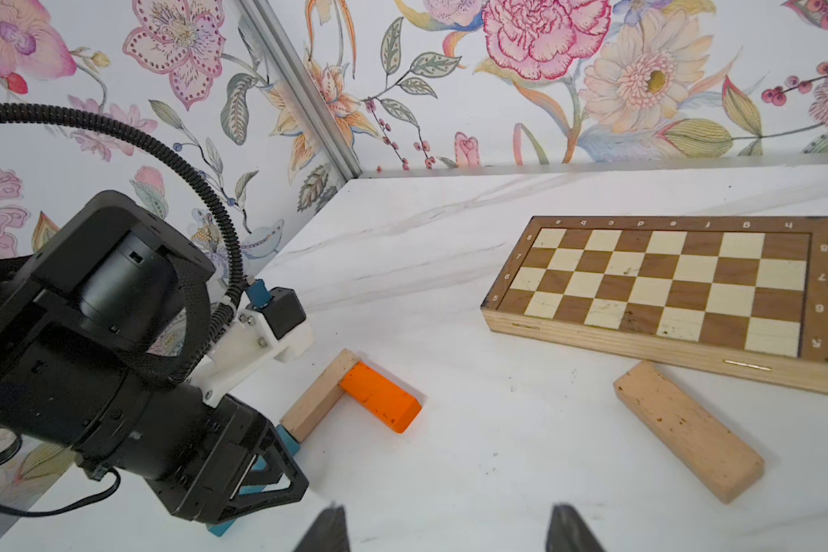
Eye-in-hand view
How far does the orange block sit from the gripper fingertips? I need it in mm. 325
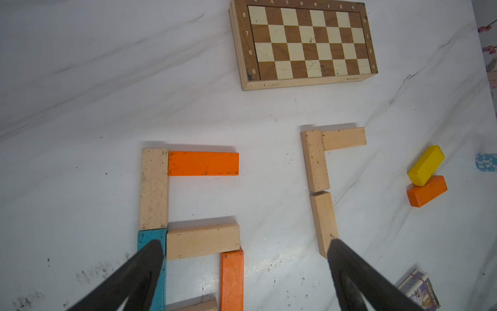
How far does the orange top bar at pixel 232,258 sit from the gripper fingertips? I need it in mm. 152
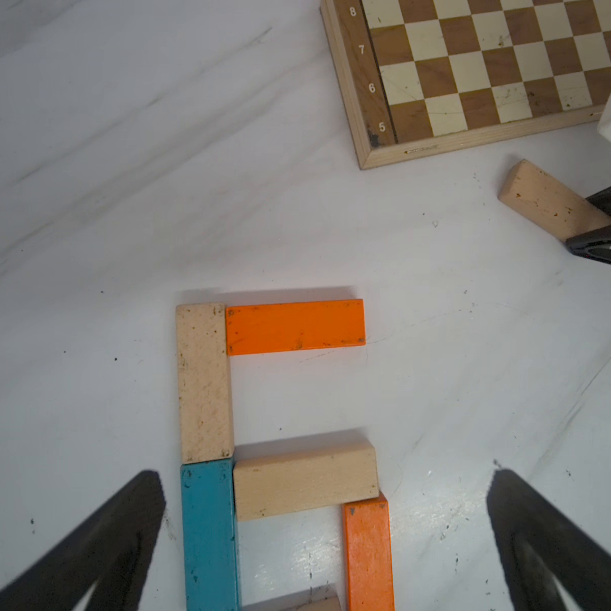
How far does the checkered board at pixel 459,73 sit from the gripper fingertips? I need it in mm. 257
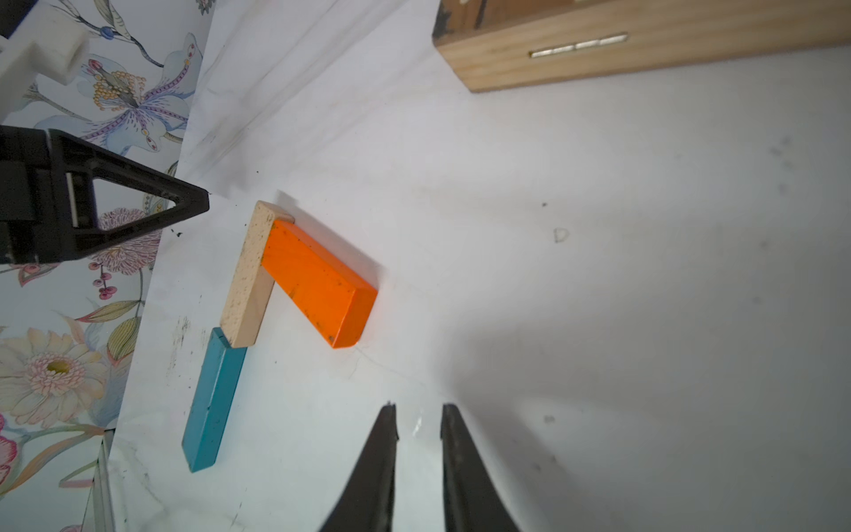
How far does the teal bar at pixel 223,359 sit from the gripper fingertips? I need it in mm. 164
